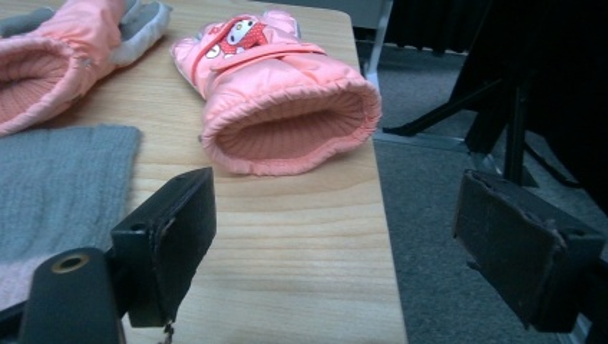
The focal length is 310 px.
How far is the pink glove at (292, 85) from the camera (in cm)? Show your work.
Physical size: about 7.5 cm
Opposite edges: (204, 116), (349, 66)
Size in the image = sqrt((349 - 204)^2 + (116 - 66)^2) = 153 px
Depth = focal length * physical size / size in the image = 310 * 7.5 / 153 = 15.2 cm
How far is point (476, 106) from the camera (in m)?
1.244
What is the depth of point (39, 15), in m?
0.241
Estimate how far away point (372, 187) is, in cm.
18.0
